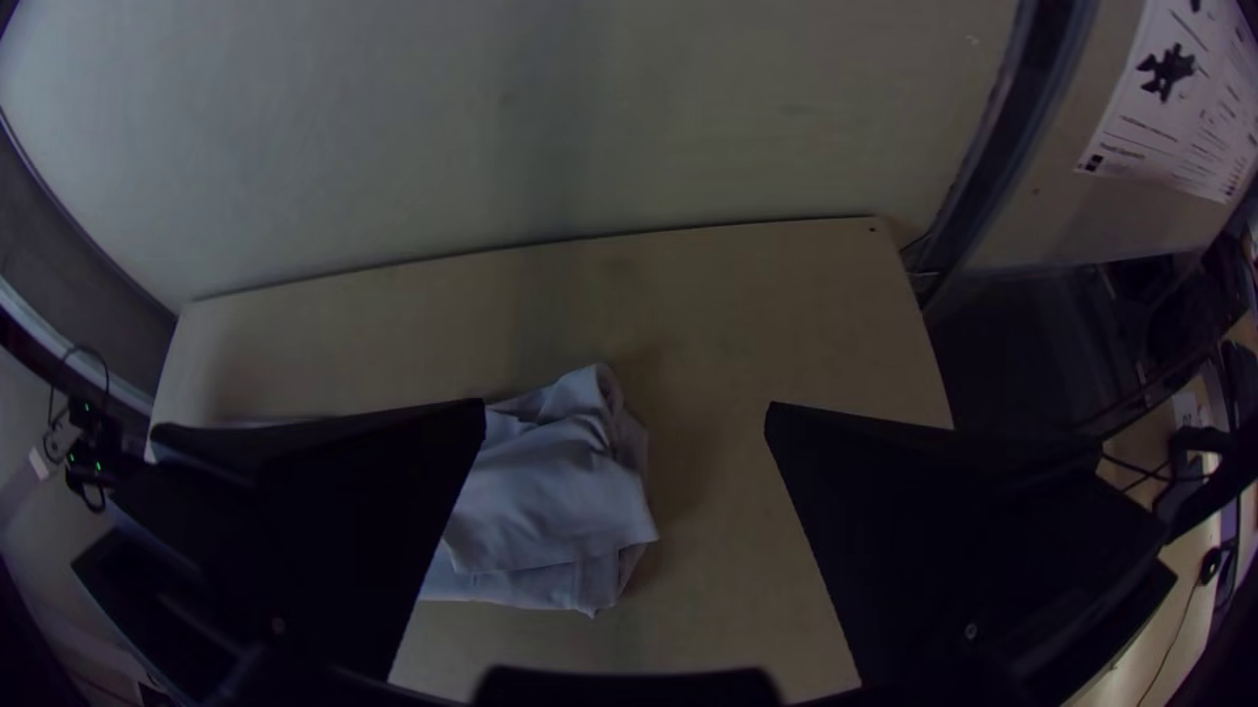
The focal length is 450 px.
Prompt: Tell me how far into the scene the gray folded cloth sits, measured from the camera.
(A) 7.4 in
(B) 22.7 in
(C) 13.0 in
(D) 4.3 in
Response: (C) 13.0 in

